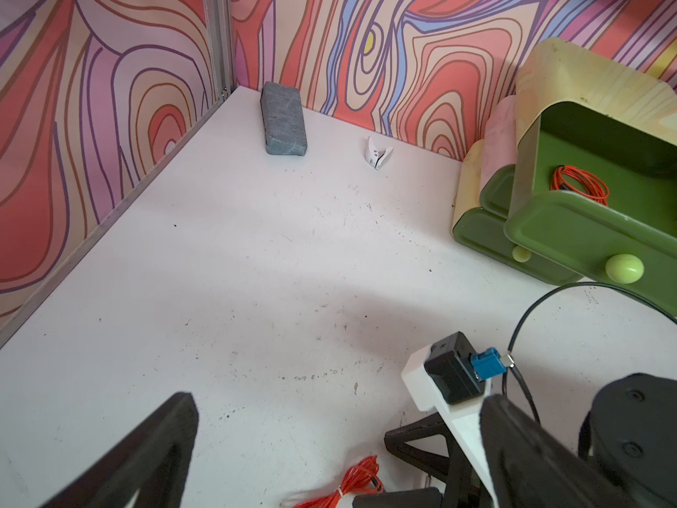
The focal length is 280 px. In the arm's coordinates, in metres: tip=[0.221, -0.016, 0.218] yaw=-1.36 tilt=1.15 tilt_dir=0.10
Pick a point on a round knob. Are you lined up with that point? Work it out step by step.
Round knob: pixel (624, 265)
Spot straight below the gripper: (292, 459)
Offset right in the picture: about 0.250 m
Offset up in the picture: about 0.117 m
Picture right, in the arm's axes = (cos(yaw), sin(yaw)) = (cos(-1.36), sin(-1.36)) = (0.209, -0.978)
Picture up, in the arm's axes = (-sin(yaw), cos(yaw)) = (0.978, 0.209)
Move = offset right * picture right + offset up * picture up = 0.250 * (0.209, -0.978) + 0.117 * (0.978, 0.209) = (0.167, -0.220) m
Target = tip + move = (0.221, -0.016) + (0.167, -0.220) = (0.388, -0.236) m
Length of the move = sqrt(0.167^2 + (-0.220)^2) = 0.276 m
Lined up (within 0.02 m)? 0.276 >= 0.02, so no
